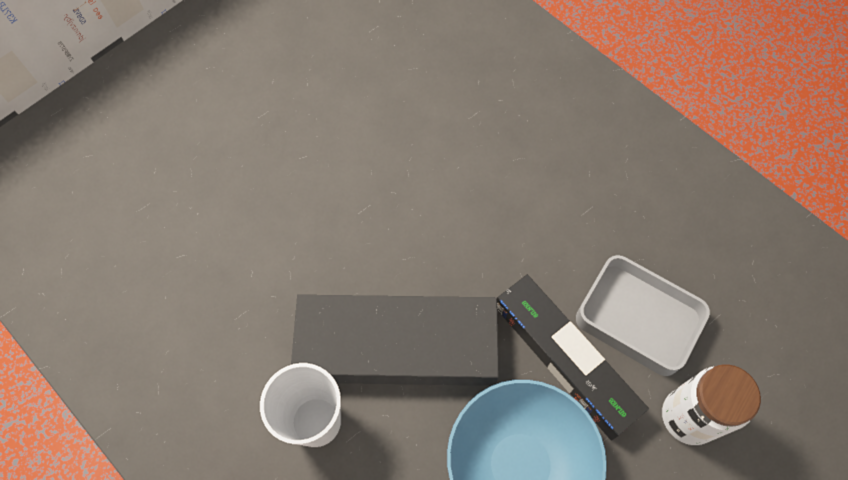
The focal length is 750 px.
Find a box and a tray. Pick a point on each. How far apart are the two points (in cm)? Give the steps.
Box: at (398, 339), depth ~ 81.8 cm
Tray: at (643, 315), depth ~ 86.8 cm
Gap in the image plane ~ 28.3 cm
Depth gap = 86.8 - 81.8 = 5.0 cm
Total distance = sqrt(gap in the image plane**2 + depth gap**2) = sqrt(28.3**2 + 5.0**2) = 28.7 cm
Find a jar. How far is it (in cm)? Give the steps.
Position in the image: (711, 404)
Edges: (698, 374), (723, 434)
Size in the image = sqrt((723 - 698)**2 + (434 - 374)**2) = 65 px
True size ~ 6.1 cm
Depth = focal length * true size / size in the image = 750 * 6.1 / 65 = 70.4 cm
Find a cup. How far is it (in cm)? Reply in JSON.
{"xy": [302, 405], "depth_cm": 83.0}
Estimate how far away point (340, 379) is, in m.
0.824
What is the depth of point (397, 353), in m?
0.812
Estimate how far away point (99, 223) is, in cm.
92.4
